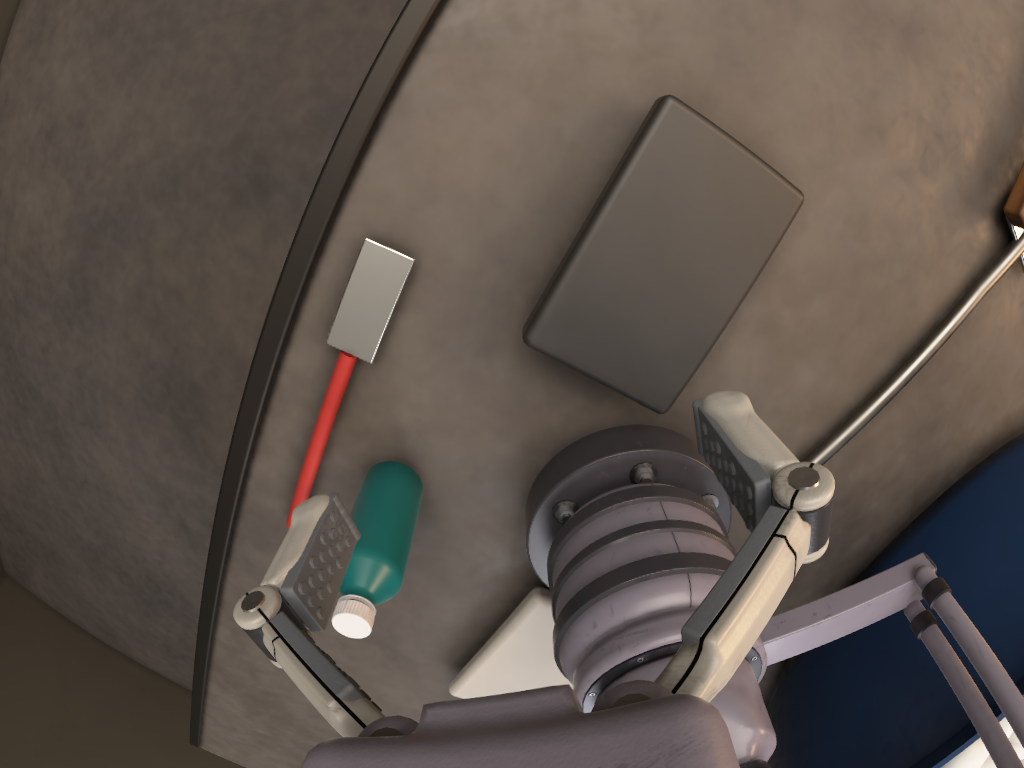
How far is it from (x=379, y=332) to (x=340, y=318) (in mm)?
36

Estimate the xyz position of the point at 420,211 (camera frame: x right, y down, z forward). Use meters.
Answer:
(-0.072, -0.136, 0.389)

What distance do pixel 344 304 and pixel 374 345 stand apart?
4.3cm

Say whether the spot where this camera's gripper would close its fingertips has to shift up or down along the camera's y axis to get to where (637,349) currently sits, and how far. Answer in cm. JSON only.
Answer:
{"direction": "up", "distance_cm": 4.9}

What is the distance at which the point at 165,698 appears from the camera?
5.993 ft

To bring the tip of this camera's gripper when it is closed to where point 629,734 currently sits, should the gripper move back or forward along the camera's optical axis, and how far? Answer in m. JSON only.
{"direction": "back", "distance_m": 0.083}

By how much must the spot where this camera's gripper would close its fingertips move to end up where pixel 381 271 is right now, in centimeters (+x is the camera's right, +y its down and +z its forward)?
(-10.5, -11.2, 27.0)

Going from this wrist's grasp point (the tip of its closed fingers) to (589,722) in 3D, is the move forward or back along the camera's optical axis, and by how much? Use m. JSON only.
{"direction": "back", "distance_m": 0.079}

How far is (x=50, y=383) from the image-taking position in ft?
4.054

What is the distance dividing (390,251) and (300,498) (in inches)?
10.57

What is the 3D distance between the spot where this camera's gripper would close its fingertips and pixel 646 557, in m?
0.255

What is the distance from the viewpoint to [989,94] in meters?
0.315

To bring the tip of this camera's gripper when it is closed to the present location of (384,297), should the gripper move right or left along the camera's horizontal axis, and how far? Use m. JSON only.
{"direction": "left", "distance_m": 0.104}

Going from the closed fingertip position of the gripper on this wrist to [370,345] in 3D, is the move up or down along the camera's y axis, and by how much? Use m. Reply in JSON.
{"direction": "up", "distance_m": 0.055}

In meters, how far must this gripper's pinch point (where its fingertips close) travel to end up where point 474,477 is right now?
0.374

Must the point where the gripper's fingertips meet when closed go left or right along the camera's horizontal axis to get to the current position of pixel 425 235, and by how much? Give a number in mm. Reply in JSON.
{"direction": "left", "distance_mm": 70}

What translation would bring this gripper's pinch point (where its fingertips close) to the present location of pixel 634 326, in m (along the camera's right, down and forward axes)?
(0.092, -0.066, 0.255)

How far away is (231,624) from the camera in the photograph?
0.607 meters

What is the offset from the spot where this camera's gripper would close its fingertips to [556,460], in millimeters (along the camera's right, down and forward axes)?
(40, 48, 345)

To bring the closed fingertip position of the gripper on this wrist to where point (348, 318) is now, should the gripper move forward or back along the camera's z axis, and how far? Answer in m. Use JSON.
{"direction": "forward", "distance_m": 0.286}
